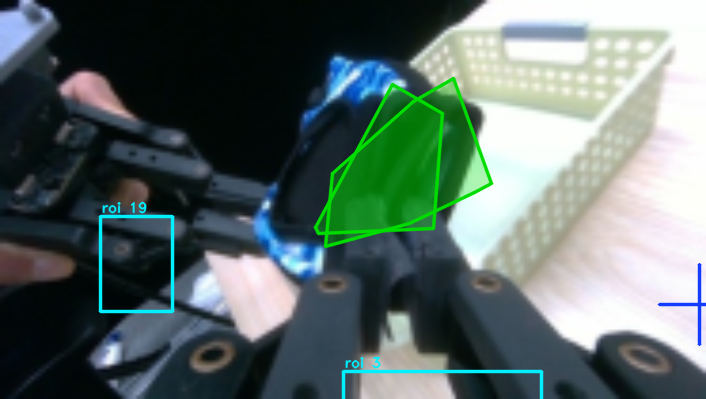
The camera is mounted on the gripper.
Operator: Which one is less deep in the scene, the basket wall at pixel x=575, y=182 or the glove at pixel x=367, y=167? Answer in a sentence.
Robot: The closer one is the glove.
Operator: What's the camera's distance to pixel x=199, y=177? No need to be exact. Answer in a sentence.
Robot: I'd estimate 7 inches.
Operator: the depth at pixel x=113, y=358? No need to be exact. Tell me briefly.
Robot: Estimated at 59 inches.
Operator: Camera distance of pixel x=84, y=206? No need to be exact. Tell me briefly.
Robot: Somewhere near 6 inches.
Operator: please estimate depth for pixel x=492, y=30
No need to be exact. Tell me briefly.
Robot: About 14 inches.
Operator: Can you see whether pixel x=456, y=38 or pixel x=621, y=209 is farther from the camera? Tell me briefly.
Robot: Pixel x=456, y=38, by depth.
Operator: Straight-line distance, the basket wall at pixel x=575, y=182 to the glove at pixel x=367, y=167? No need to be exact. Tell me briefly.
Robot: Somewhere around 8 inches.
